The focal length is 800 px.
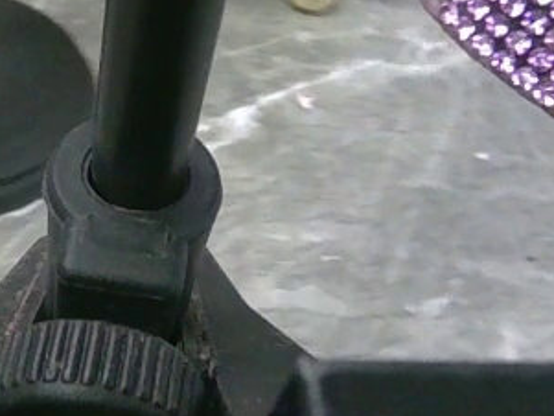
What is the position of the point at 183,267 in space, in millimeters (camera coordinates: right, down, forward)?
(-12, 7, 98)

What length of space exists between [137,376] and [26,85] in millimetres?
223

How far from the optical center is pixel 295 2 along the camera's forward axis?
1.239ft

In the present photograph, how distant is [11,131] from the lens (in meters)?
0.271

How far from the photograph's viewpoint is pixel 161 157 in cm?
9.3

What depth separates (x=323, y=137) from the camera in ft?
1.085

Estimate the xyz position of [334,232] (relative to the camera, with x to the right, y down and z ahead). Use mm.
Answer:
(20, 9, 301)

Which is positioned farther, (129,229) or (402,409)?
(129,229)

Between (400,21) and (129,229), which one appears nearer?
(129,229)

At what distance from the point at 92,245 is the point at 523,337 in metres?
0.228

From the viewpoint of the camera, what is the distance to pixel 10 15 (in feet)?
1.007

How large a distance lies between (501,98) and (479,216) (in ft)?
0.252

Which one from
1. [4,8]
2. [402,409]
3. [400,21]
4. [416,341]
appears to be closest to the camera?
[402,409]

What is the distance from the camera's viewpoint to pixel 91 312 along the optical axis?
9.7 centimetres

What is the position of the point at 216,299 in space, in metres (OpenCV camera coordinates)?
(-0.009, 0.012, 0.111)

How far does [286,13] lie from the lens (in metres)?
0.377

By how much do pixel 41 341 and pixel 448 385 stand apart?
0.062m

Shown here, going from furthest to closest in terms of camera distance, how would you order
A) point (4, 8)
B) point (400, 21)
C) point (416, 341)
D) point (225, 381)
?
point (400, 21), point (4, 8), point (416, 341), point (225, 381)

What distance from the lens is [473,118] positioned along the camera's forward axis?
362 mm

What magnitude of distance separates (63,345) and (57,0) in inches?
11.41

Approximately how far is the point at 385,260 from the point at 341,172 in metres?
0.042

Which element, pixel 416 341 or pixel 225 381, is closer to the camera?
pixel 225 381

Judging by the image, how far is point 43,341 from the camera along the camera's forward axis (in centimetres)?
8.7
